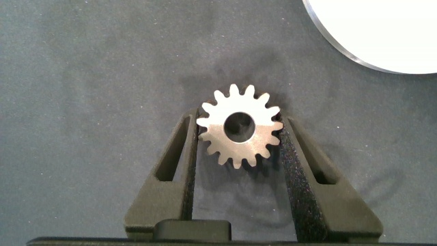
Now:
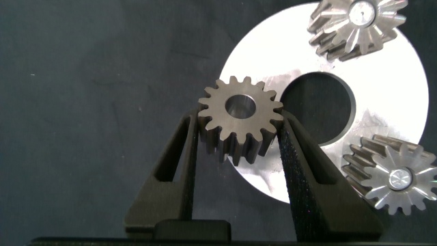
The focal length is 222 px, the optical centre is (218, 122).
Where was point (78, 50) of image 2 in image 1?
out of view
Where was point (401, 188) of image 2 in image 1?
out of view
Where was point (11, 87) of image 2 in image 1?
out of view
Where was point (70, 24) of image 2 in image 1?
out of view
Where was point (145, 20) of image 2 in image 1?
out of view
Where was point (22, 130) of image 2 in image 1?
out of view
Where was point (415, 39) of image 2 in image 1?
out of view
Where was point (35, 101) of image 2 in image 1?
out of view
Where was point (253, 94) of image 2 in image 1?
moved
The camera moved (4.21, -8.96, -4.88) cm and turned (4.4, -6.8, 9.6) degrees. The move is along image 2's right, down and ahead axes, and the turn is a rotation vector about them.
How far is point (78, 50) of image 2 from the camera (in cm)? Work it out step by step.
Match in image 1: out of view, so can't triangulate
Estimated depth ≈ 16.9 cm
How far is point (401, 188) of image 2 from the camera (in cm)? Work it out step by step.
Match in image 1: out of view, so can't triangulate
Estimated depth ≈ 12.2 cm
